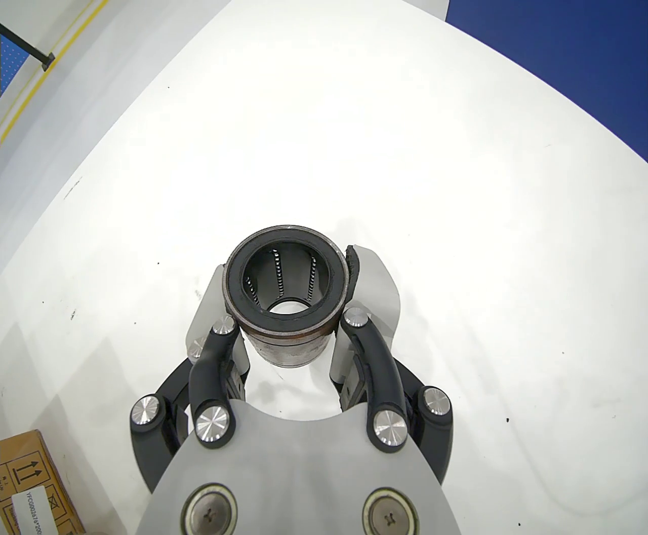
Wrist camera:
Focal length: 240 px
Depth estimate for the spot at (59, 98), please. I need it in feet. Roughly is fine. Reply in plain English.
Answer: Approximately 5 feet.
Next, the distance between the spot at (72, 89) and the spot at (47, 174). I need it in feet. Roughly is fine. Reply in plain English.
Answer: Just about 2 feet.
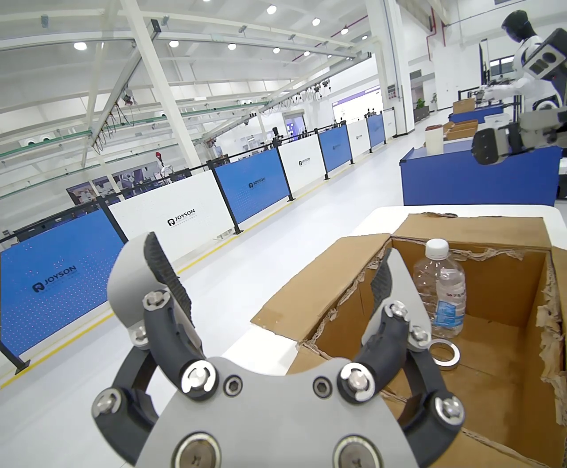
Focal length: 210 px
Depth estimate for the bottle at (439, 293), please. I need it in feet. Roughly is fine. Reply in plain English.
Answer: Approximately 1 foot.
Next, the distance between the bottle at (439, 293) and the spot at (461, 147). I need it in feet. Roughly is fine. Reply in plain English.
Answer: Just about 4 feet.
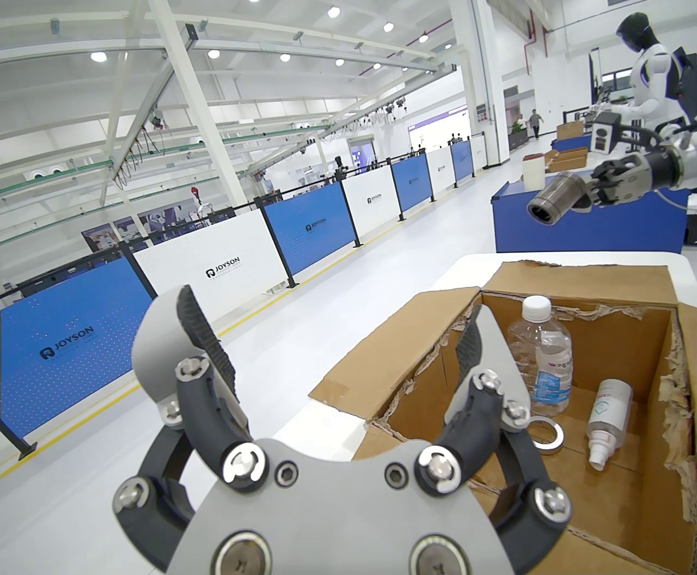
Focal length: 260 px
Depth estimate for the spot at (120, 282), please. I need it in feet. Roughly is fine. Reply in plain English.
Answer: Approximately 7 feet.
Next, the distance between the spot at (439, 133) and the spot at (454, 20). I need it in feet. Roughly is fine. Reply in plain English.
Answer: Just about 11 feet.
